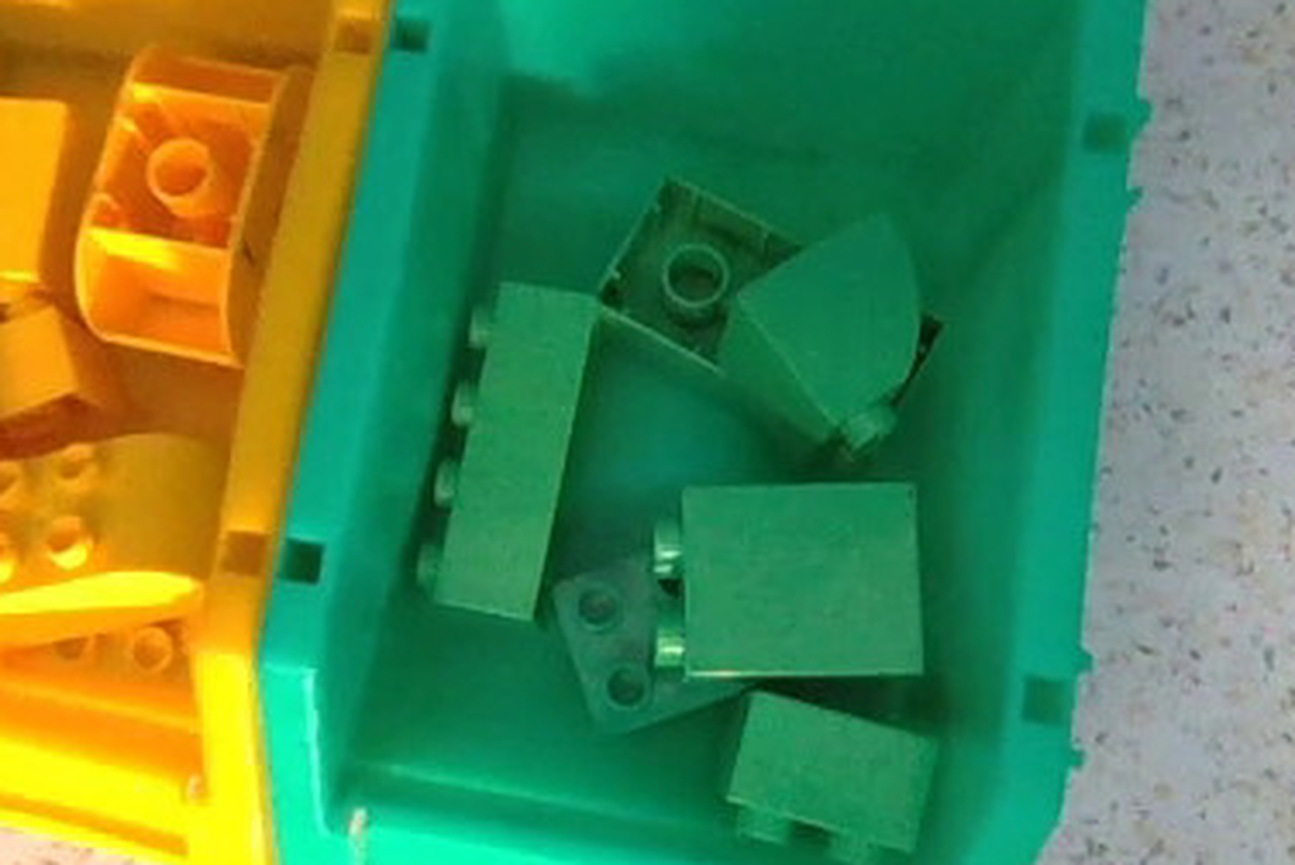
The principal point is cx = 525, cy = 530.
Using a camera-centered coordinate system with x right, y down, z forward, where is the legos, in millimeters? (44, 8, 221)
